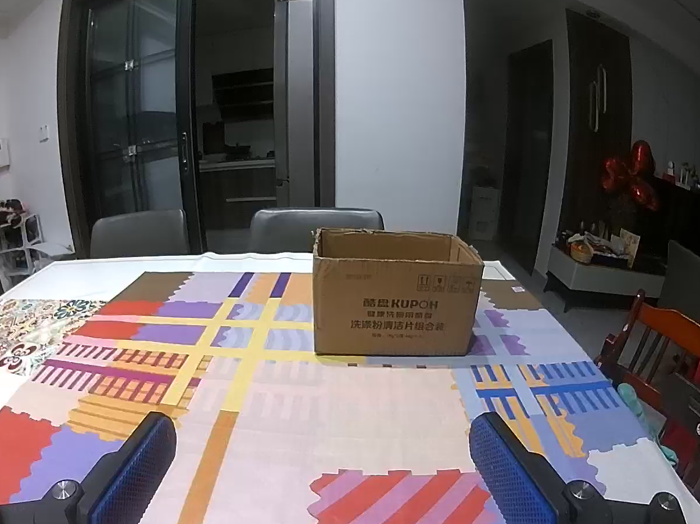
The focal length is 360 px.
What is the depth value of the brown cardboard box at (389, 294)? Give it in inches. Maybe 18.5 in.
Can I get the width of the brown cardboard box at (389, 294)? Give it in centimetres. Around 22.9 cm, I'd say.
